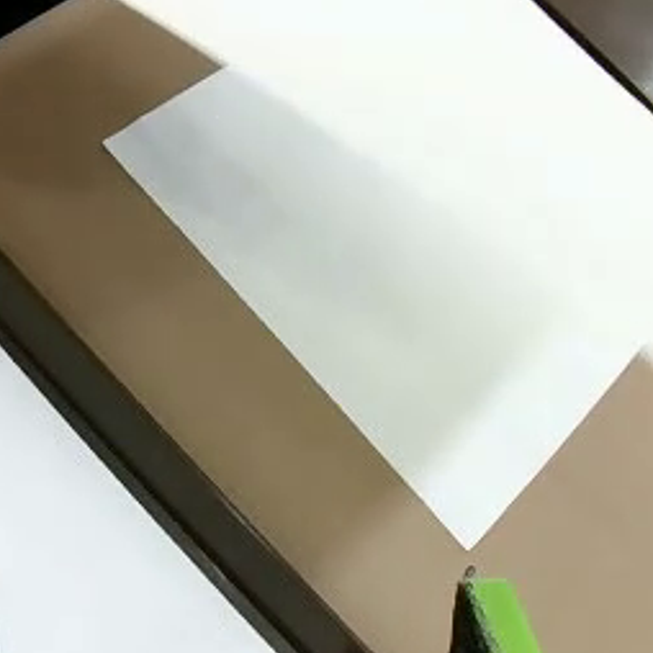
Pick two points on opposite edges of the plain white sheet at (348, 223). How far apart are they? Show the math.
True size ≈ 29.4 cm
Opposite edges: (216, 76), (553, 451)
Apparent size = √((553 - 216)² + (451 - 76)²) = 504 px
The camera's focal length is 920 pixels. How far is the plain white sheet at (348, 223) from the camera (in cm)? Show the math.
Depth = focal length × true size / apparent size = 920 × 29.4 / 504 = 53.7 cm
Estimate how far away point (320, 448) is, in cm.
46.6
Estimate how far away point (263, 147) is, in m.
0.523
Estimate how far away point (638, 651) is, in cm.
46.7
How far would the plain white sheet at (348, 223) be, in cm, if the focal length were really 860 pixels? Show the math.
Depth = focal length × true size / apparent size = 860 × 29.4 / 504 = 50.2 cm
